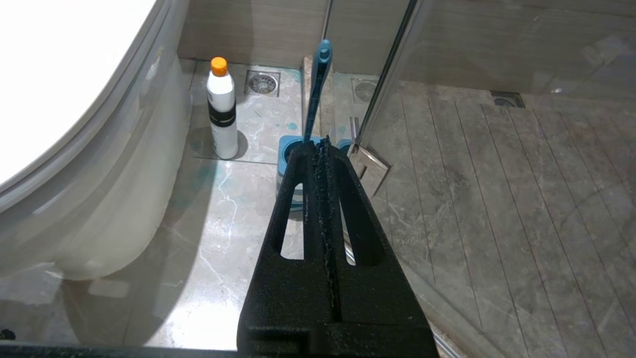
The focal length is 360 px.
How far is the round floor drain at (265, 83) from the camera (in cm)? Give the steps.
Actual size ~ 8.4 cm
Edges: (249, 81), (276, 86)
Size in pixels = sqrt((276 - 249)**2 + (86 - 81)**2) = 27 px
Depth = focal length * actual size / size in pixels = 360 * 8.4 / 27 = 112.0 cm
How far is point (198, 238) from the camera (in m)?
0.788
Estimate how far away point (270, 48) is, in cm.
105.6
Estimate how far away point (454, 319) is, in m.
0.677
